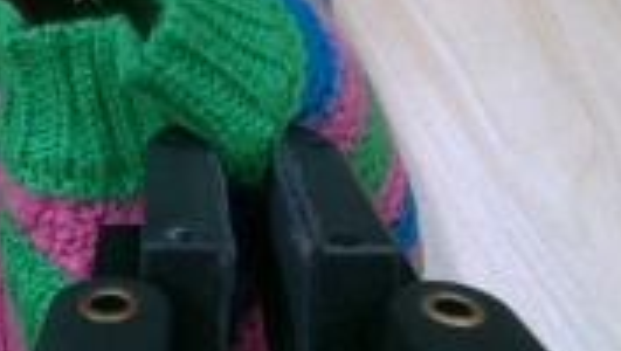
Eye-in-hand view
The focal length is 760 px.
| closest between pixel [380, 26] and pixel [187, 100] | Pixel [187, 100]. |
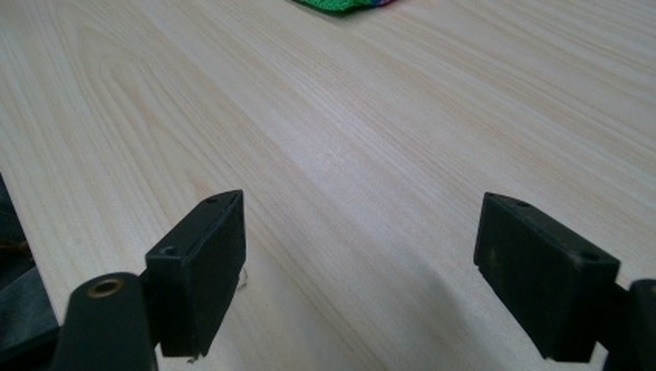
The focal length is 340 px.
| closest between pixel [98, 48] and pixel [610, 303] | Pixel [610, 303]. |
